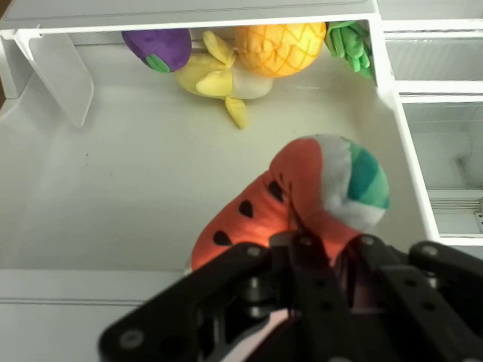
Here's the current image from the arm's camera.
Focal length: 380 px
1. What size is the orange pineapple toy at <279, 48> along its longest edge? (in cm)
8.8 centimetres
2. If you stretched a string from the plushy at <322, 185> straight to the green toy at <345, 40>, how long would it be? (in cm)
29.7 centimetres
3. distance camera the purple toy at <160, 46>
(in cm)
41.2 centimetres
